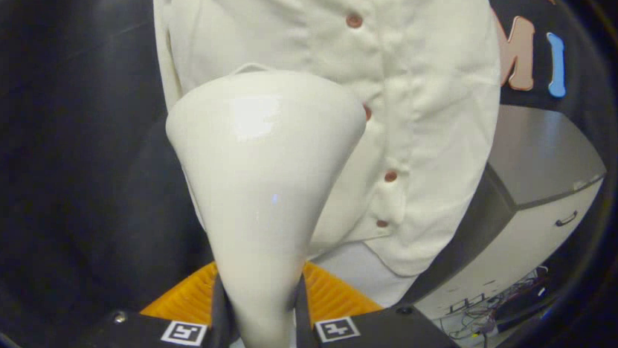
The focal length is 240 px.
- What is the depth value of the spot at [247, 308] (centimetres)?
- Approximately 10.2 cm.
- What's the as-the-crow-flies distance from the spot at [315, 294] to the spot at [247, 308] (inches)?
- Approximately 1.4 in.
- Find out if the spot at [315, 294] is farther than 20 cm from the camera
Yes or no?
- No.
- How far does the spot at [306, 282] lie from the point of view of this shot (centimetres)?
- Approximately 11.4 cm.
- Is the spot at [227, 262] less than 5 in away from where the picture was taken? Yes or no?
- Yes.
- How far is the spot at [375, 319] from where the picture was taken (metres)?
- Approximately 0.072 m.
